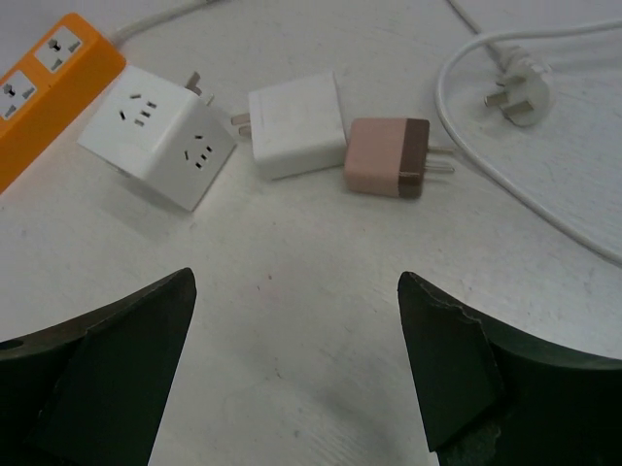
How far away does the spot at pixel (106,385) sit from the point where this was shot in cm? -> 8.8 cm.
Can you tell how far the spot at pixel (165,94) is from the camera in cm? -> 21.8 cm.
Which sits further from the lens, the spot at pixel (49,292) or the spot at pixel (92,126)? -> The spot at pixel (49,292).
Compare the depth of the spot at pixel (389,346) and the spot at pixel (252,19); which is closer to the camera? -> The spot at pixel (389,346).
